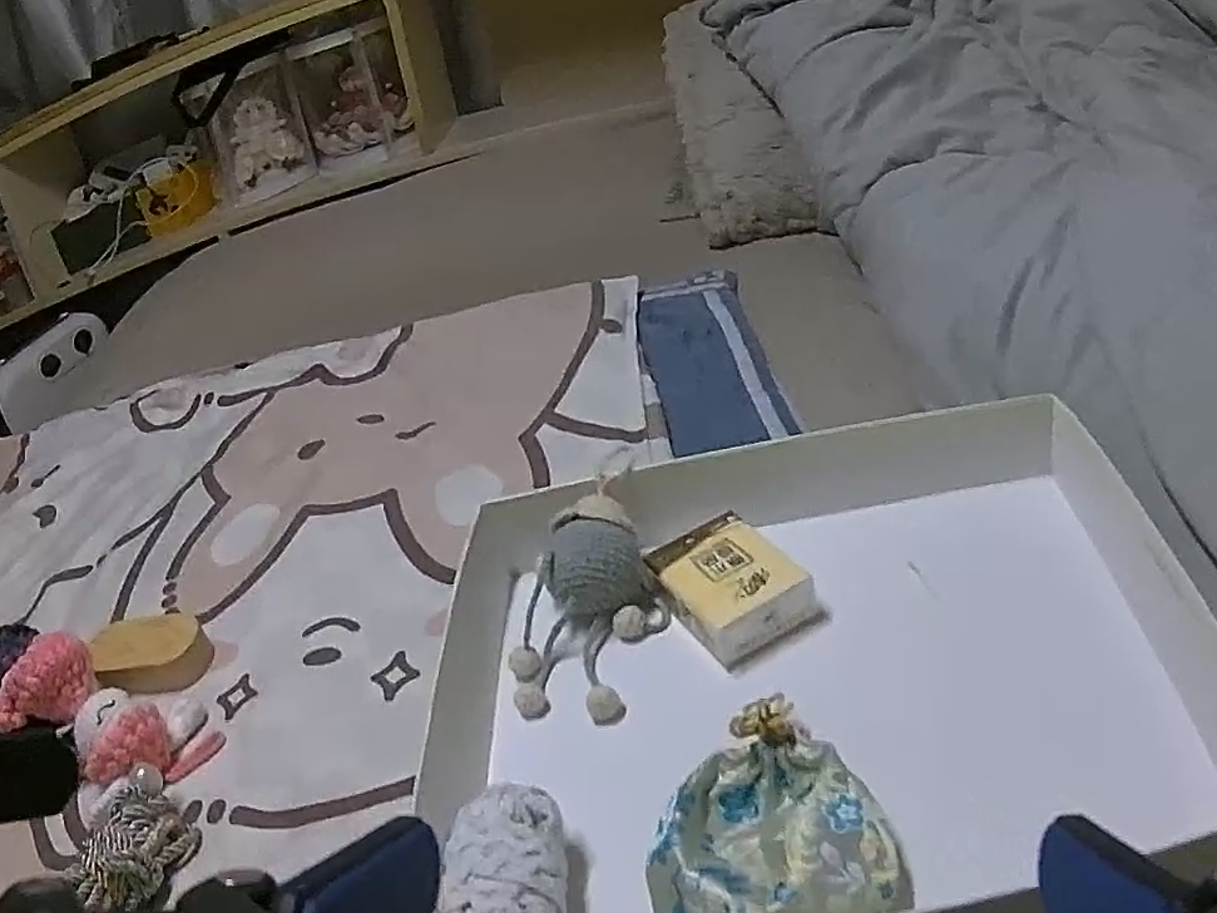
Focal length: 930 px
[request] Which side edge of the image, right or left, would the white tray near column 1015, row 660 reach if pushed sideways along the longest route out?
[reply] left
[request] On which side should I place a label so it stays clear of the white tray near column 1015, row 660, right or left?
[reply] left
